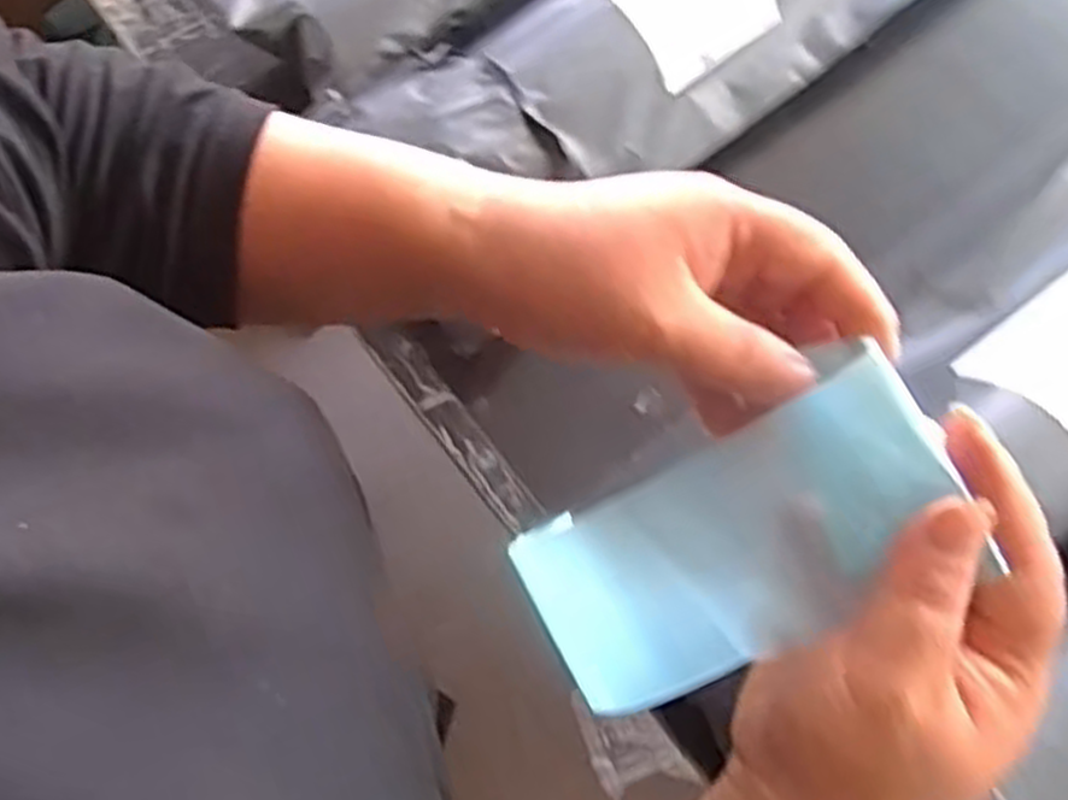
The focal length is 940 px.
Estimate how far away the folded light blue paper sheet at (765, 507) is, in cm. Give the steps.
Edges: (559, 658), (936, 424)
Real size ≈ 15.8 cm
Size in the image = √((936 - 559)² + (658 - 424)²) = 444 px
Distance = focal length · real size / size in the image = 940 · 15.8 / 444 = 33.5 cm
